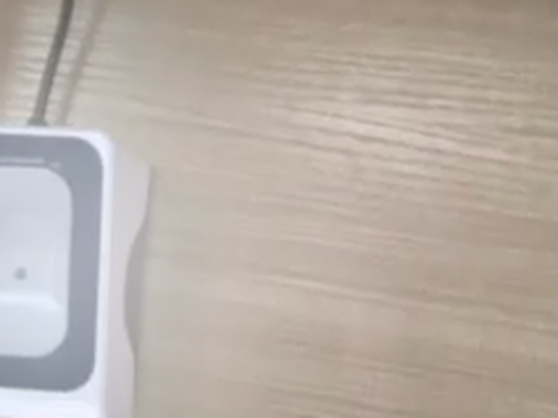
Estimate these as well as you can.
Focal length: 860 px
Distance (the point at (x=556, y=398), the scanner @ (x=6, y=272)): 8 in
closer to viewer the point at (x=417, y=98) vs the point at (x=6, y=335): The point at (x=6, y=335)
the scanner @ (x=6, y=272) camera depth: 12 in
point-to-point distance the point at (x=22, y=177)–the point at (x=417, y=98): 6 in
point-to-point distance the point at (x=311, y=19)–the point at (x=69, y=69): 4 in
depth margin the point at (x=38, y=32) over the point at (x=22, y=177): 2 in
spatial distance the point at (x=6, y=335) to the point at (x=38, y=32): 5 in
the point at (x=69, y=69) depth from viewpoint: 14 in
